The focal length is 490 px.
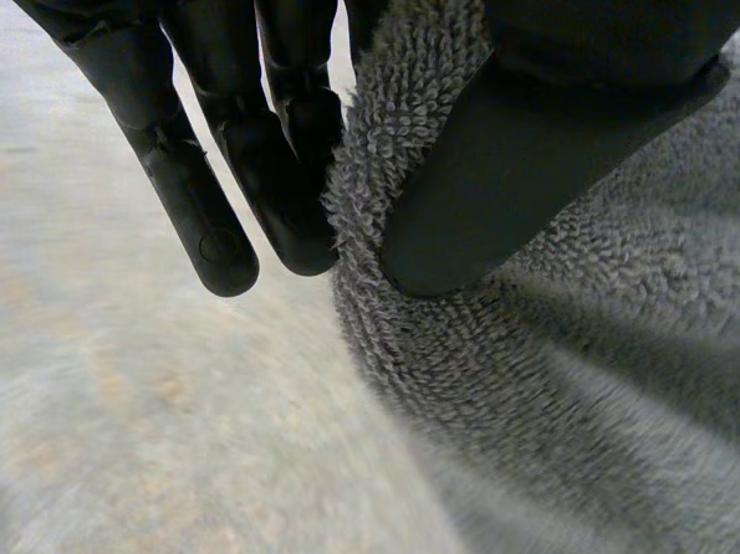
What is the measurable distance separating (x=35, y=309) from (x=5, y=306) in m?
0.030

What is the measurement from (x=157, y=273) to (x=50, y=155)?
191 mm

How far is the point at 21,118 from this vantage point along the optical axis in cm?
57.7

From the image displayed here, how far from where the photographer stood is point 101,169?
58.7 centimetres

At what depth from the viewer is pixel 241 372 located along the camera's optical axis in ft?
1.900

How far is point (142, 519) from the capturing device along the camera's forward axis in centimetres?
52.6

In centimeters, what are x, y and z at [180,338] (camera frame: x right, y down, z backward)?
(-22.2, 7.2, -57.0)

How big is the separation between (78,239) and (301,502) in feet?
1.324

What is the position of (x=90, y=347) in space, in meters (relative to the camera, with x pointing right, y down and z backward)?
(-0.316, 0.080, -0.546)

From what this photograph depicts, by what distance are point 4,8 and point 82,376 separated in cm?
46.9

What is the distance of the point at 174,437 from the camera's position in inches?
21.58

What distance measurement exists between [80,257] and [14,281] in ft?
0.233

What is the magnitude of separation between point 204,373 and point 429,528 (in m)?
0.331

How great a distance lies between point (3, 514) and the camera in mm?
497

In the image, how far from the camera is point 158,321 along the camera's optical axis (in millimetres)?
568

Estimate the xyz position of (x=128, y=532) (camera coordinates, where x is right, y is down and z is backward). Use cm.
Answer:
(-26.1, 27.7, -52.0)

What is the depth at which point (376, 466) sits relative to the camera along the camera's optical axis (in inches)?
23.34

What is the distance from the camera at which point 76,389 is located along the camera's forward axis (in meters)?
0.534
